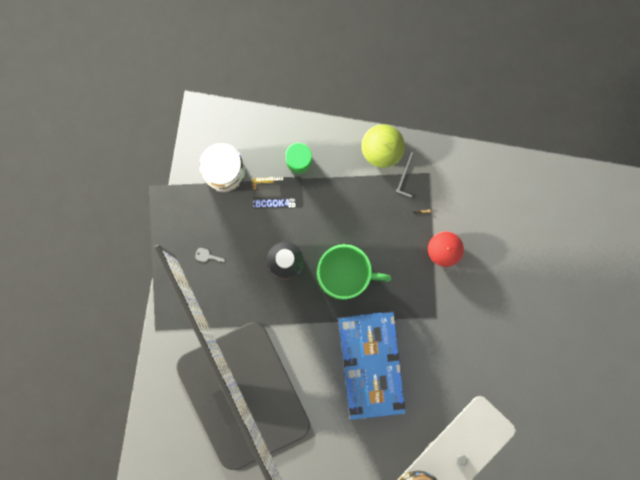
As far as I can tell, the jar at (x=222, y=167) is two hundred eighty-seven centimetres from the camera.
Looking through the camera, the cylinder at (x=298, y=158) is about two hundred ninety-one centimetres away.
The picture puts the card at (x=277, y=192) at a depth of three hundred centimetres.
